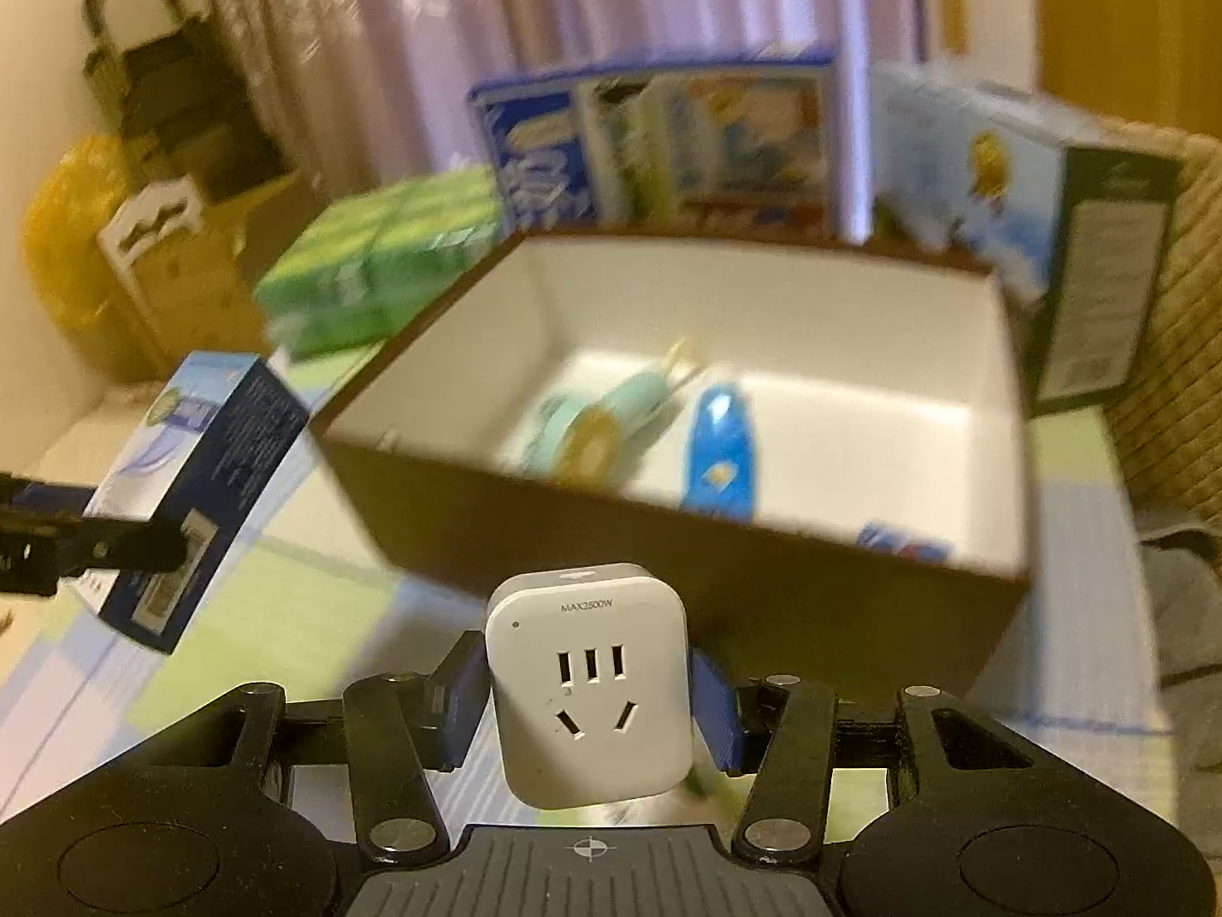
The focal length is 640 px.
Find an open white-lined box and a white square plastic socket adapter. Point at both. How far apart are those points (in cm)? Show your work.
Open white-lined box: at (770, 307), depth ~ 40.9 cm
White square plastic socket adapter: at (588, 685), depth ~ 12.0 cm
Offset in the image plane ~ 20.5 cm
Depth offset = 40.9 - 12.0 = 28.9 cm
Straight-line distance = sqrt(offset in the image plane**2 + depth offset**2) = sqrt(20.5**2 + 28.9**2) = 35.4 cm
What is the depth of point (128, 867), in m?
0.042
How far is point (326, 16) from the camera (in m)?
1.197
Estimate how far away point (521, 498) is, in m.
0.263
